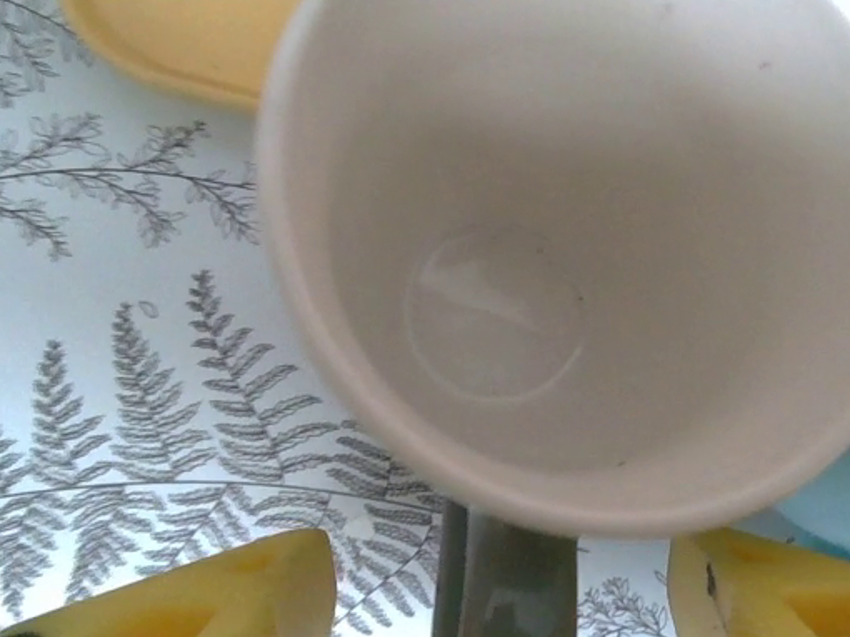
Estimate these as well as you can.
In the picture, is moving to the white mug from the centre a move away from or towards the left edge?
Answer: away from
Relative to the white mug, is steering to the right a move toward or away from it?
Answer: toward
